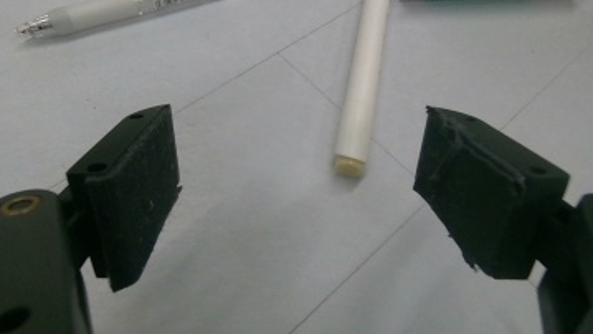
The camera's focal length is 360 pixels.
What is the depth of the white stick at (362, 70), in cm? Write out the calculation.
True size ≈ 1.3 cm
Endpoints: (350, 68), (379, 73)
Apparent size = √((379 - 350)² + (73 - 68)²) = 29 px
Distance = focal length × true size / apparent size = 360 × 1.3 / 29 = 16.1 cm
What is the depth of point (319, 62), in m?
0.166
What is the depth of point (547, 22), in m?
0.184
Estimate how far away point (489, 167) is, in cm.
7.8
